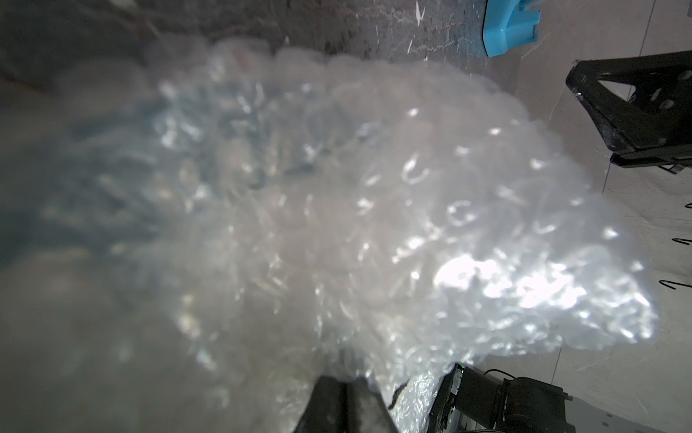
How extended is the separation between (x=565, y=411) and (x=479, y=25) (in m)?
0.432

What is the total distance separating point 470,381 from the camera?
0.378m

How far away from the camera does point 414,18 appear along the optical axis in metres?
0.119

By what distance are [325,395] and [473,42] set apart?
25.9 cm

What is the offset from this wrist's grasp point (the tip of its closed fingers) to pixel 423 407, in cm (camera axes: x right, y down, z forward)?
(9.4, 17.0, 19.2)

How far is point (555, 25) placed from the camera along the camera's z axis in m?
0.517

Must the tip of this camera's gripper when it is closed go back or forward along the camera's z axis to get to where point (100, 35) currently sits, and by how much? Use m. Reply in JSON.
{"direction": "back", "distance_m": 0.052}

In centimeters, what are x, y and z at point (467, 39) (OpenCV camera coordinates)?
(9.8, -12.7, 19.3)

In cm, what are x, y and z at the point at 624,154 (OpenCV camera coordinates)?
(23.8, -4.4, 20.5)

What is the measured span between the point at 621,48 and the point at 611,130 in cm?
49.0

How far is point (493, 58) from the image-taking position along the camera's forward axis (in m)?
0.281

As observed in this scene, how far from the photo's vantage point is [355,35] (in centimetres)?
8.8

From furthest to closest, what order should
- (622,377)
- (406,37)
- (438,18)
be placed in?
1. (622,377)
2. (438,18)
3. (406,37)

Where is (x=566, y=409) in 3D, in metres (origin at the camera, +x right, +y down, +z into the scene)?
(0.282, 0.237, 0.307)

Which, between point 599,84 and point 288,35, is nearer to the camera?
point 288,35

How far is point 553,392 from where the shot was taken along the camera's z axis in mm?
327

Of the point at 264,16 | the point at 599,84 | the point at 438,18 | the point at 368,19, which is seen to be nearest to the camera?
the point at 264,16

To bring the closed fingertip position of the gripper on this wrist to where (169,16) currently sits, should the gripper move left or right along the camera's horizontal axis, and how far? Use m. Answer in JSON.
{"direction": "left", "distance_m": 0.036}

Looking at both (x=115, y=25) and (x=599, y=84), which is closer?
(x=115, y=25)

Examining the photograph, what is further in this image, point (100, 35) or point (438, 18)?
point (438, 18)

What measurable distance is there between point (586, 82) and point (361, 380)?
0.270m

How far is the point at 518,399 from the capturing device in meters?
0.334

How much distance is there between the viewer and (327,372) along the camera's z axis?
75mm

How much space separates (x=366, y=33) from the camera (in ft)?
0.305

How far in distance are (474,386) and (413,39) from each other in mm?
452

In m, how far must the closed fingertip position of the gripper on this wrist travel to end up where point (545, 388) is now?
0.410
